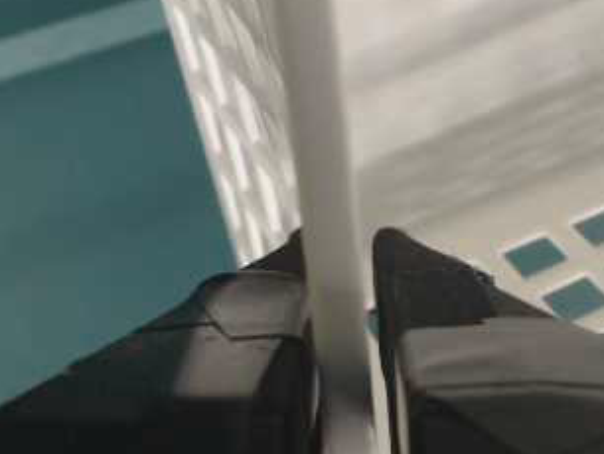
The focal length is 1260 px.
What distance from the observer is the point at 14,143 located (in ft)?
1.389

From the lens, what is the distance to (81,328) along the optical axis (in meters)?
0.461

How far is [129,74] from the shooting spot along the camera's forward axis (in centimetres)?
42.6

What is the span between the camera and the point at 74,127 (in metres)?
0.428

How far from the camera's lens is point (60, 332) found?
0.459 m

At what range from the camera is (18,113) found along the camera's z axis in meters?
0.419

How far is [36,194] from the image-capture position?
43.4 cm
